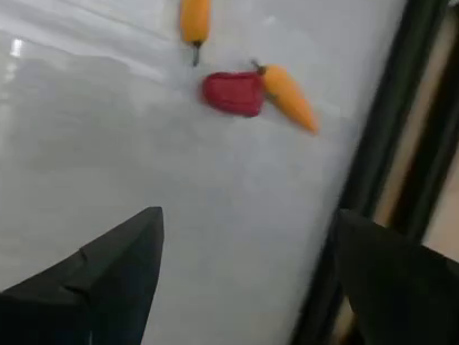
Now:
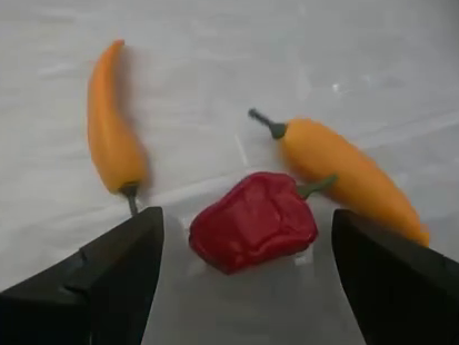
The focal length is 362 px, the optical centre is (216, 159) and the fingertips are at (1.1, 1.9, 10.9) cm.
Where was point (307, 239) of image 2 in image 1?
[255, 114]
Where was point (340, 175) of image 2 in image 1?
[281, 96]
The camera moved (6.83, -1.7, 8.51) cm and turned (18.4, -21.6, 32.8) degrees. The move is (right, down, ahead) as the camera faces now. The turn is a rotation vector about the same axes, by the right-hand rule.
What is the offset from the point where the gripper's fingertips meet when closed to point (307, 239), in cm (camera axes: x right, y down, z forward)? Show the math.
Same point in image 1: (255, 114)
Lens distortion: small
Corrected for the turn = (255, 114) rotated by (-18.4, 21.6, -32.8) degrees = (398, 170)
Disparity in x = 398 - 307 = 91 px
Pixels from centre = 398 - 216 = 182 px
Depth = (focal length * move right - pixels from centre * move ahead) / disparity = (362 * 6.83 - 182 * 8.51) / 91 = (2472.46 - 1548.82) / 91 = 923.64 / 91 = 10.1 cm
Right of the camera = (x - centre x) * depth / focal length = (307 - 216) * 10.1 / 362 = 2.5 cm
Down from the camera = (y - centre y) * depth / focal length = (239 - 159) * 10.1 / 362 = 2.2 cm
From the fingertips = (right, down, depth) - fingertips = (2.5, 2.2, 10.1) - (1.1, 1.9, 10.9) = (1.4, 0.3, -0.8) cm
Is that point where the fingertips would close? yes
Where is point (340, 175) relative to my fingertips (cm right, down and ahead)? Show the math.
Same point in image 1: (281, 96)
Lens distortion: small
Corrected for the turn = (281, 96) rotated by (-18.4, 21.6, -32.8) degrees = (411, 138)
Disparity in x = 411 - 340 = 71 px
Pixels from centre = 411 - 216 = 195 px
Depth = (focal length * move right - pixels from centre * move ahead) / disparity = (362 * 6.83 - 195 * 8.51) / 71 = (2472.46 - 1659.45) / 71 = 813.01 / 71 = 11.5 cm
Right of the camera = (x - centre x) * depth / focal length = (340 - 216) * 11.5 / 362 = 3.9 cm
Down from the camera = (y - centre y) * depth / focal length = (175 - 159) * 11.5 / 362 = 0.5 cm
From the fingertips = (right, down, depth) - fingertips = (3.9, 0.5, 11.5) - (1.1, 1.9, 10.9) = (2.8, -1.4, 0.6) cm
Is that point where the fingertips would close? maybe
